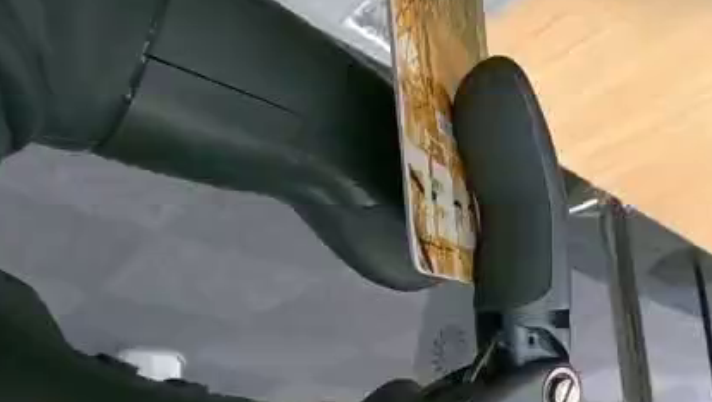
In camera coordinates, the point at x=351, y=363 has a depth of 3140mm.
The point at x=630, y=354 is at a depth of 1473mm.
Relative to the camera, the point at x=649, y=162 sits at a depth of 350mm.
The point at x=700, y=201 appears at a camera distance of 378mm.
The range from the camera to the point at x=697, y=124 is 325mm.
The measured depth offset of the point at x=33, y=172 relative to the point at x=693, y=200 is 1495mm.
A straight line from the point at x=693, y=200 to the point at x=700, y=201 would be 5mm long.
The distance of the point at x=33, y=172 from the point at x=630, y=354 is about 1411mm.
